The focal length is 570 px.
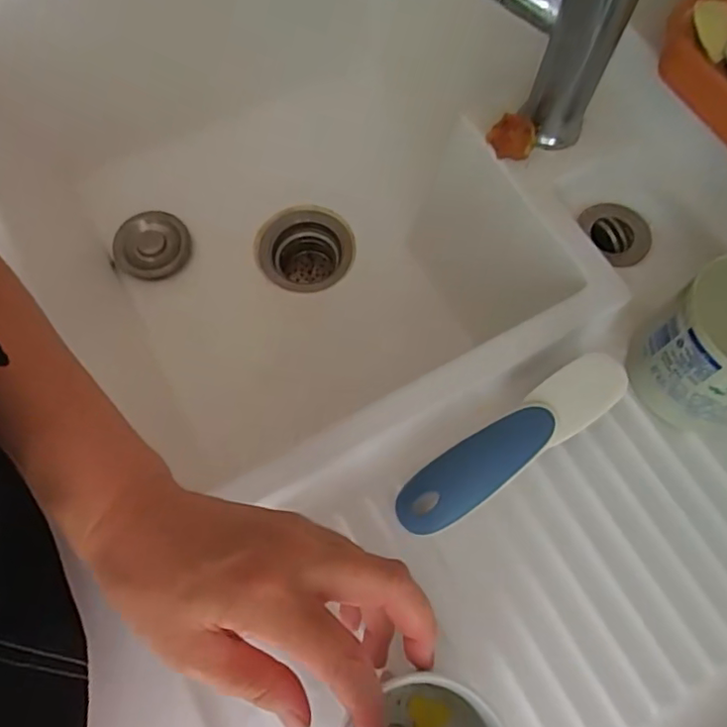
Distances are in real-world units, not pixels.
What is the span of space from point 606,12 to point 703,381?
9.17 inches

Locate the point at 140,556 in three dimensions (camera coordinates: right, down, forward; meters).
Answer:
(-0.092, 0.079, 0.235)

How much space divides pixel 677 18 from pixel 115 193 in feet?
2.09

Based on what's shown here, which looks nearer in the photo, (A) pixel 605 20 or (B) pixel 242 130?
(A) pixel 605 20

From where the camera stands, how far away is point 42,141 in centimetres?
67.8

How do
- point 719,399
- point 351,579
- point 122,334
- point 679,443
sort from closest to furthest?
point 351,579
point 719,399
point 679,443
point 122,334

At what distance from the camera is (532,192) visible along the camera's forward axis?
1.491 ft

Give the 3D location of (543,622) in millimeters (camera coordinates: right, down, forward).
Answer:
(110, 158, 348)

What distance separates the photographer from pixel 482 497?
0.35 metres

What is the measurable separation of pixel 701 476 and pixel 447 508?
18.1cm

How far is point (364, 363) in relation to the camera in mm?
624

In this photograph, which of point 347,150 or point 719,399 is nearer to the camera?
point 719,399

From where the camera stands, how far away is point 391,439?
0.38m

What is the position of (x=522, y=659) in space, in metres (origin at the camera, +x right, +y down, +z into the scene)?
(0.095, 0.177, 0.341)

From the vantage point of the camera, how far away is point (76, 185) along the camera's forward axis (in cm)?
72.2

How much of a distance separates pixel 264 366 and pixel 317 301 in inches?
3.69

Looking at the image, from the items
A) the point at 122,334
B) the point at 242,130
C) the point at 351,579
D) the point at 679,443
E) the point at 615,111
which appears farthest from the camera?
the point at 242,130

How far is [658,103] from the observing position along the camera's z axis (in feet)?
1.46

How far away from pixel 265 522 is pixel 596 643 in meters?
0.23

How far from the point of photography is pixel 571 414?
0.36 meters

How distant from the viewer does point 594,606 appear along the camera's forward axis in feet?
1.15

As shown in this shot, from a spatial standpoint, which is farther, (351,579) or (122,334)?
(122,334)

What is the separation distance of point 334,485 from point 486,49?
0.46m
